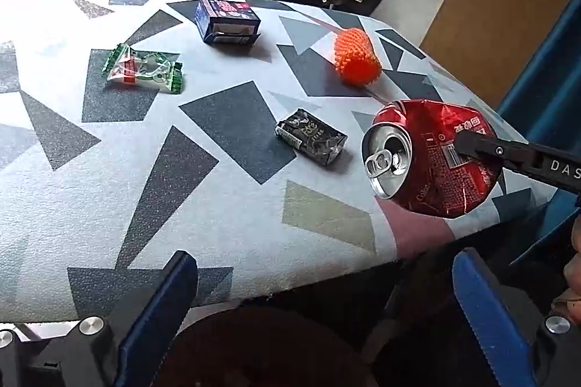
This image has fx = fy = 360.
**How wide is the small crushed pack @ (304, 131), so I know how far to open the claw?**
The small crushed pack @ (304, 131) is approximately 66 millimetres in width.

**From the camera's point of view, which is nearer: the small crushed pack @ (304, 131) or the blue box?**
The small crushed pack @ (304, 131) and the blue box differ in depth, and the closer of them is the small crushed pack.

